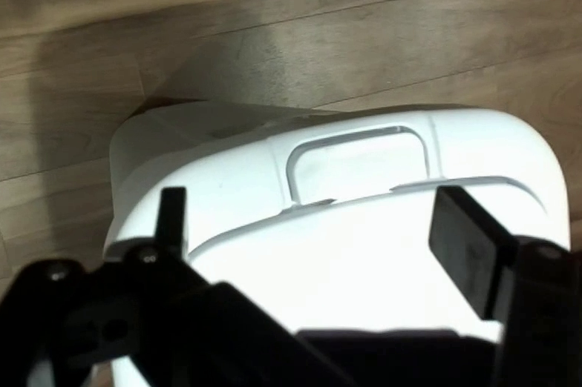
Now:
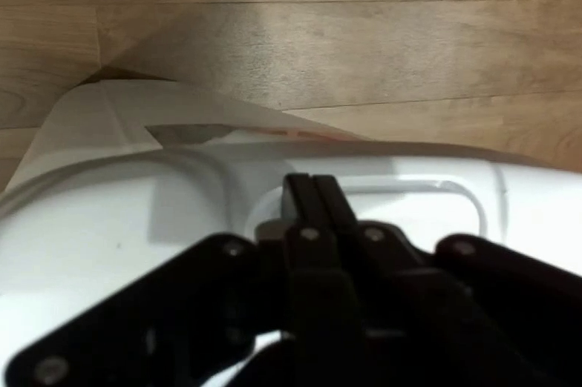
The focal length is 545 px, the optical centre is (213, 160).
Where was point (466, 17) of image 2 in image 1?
[447, 4]
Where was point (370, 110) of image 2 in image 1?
[377, 97]
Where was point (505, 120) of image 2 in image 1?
[500, 86]
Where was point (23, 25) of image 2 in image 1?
[80, 77]
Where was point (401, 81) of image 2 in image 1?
[400, 68]
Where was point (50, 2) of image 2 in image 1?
[98, 55]
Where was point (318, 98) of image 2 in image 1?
[330, 95]
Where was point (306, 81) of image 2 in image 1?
[317, 83]
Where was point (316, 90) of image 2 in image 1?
[327, 88]
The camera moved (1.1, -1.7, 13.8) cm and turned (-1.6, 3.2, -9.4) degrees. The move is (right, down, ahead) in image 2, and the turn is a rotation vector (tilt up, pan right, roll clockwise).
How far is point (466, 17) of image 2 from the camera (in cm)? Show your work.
Same point in image 1: (447, 4)
Lens distortion: small
Without the rotation = (447, 4) rotated by (1.6, -3.2, 9.4) degrees = (436, 29)
Shift in x = 436 - 466 = -30 px
Pixels from centre = 436 - 213 = 223 px
Depth = (focal length · move right - pixels from centre · move ahead) / shift = (545 · 1.1 - 223 · 13.8) / (-30) = (599.5 - 3077.4) / (-30) = -2477.9 / (-30) = 82.6 cm
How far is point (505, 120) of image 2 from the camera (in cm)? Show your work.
Same point in image 1: (500, 86)
Lens distortion: small
Without the rotation = (500, 86) rotated by (1.6, -3.2, 9.4) degrees = (472, 117)
Shift in x = 472 - 505 = -33 px
Pixels from centre = 472 - 213 = 259 px
Depth = (focal length · move right - pixels from centre · move ahead) / shift = (545 · 1.1 - 259 · 13.8) / (-33) = (599.5 - 3574.2) / (-33) = -2974.7 / (-33) = 90.1 cm
